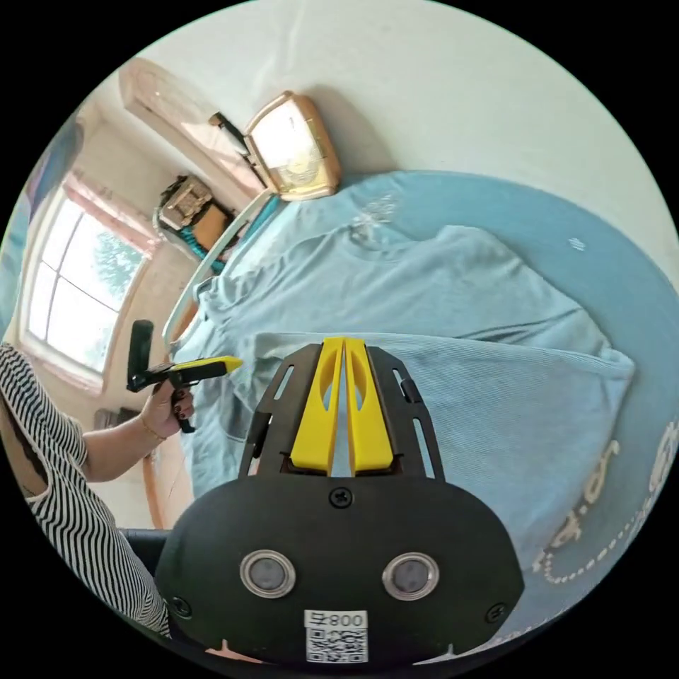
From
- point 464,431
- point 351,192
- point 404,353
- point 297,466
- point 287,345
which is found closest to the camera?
point 297,466

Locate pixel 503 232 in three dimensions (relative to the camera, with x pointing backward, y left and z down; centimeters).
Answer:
(-21.3, -24.8, -17.3)

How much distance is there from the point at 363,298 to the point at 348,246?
139 mm

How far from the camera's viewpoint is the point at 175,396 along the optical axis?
23.5cm

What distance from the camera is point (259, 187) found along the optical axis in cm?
110.9

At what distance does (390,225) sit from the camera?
33.1 cm

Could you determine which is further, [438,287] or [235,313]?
[235,313]

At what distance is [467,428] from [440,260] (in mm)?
216

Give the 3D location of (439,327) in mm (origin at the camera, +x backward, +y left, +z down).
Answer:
(-224, -119, -22)

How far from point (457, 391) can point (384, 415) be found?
160 mm

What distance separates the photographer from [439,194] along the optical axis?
30.1 centimetres

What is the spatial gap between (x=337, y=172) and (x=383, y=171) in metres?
0.14

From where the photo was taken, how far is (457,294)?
223mm

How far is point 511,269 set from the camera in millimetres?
191

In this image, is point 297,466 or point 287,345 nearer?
point 297,466

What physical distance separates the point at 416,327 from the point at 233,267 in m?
0.72

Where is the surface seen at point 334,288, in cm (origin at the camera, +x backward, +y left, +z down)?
(-33.6, 1.3, -9.8)

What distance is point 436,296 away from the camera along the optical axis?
23.7cm

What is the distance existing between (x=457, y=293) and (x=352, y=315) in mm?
151

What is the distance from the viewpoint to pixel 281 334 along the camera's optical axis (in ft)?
1.07

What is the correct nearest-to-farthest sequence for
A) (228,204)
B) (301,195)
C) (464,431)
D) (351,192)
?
1. (464,431)
2. (351,192)
3. (301,195)
4. (228,204)

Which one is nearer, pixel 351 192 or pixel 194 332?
pixel 351 192

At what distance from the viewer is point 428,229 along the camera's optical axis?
0.29 metres
